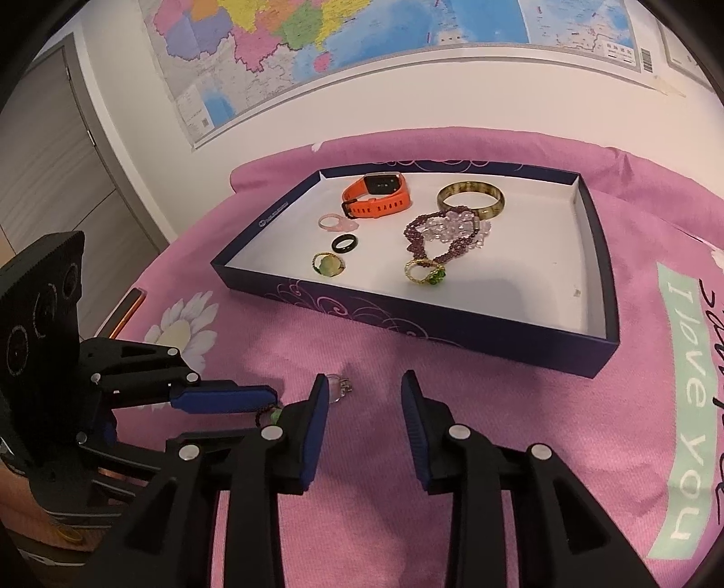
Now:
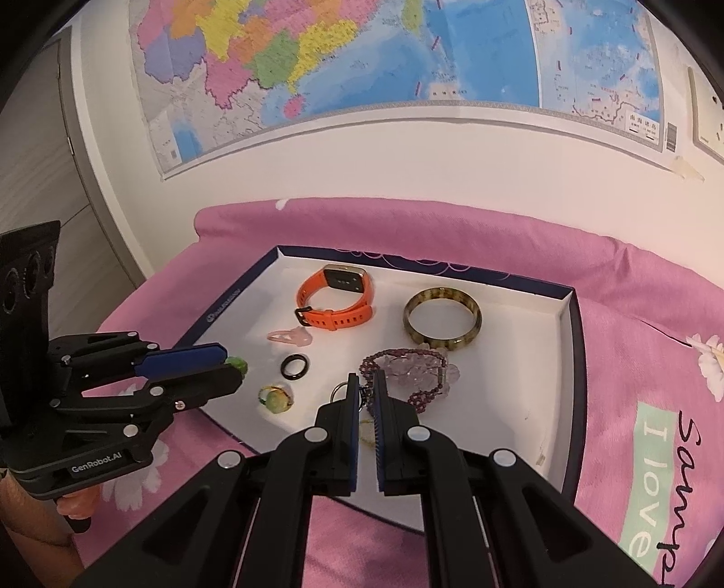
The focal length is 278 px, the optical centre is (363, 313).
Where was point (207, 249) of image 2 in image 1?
[246, 197]
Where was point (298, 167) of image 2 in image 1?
[329, 112]
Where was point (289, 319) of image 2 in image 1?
[335, 218]
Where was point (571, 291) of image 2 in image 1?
[578, 176]
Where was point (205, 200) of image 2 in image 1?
[239, 159]
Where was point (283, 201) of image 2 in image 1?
[318, 144]
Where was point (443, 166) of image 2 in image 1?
[457, 97]
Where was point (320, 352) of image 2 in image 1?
[366, 233]
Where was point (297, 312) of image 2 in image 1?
[344, 205]
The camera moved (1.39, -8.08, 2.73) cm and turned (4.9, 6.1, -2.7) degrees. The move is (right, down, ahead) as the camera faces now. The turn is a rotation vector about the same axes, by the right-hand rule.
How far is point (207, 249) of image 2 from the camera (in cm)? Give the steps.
In image 1: (246, 197)
Lens distortion: too large to triangulate
Depth by eye ≈ 43.2 cm
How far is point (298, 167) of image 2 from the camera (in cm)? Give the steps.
In image 1: (329, 112)
Lens distortion: too large to triangulate
Depth by eye ≈ 33.6 cm
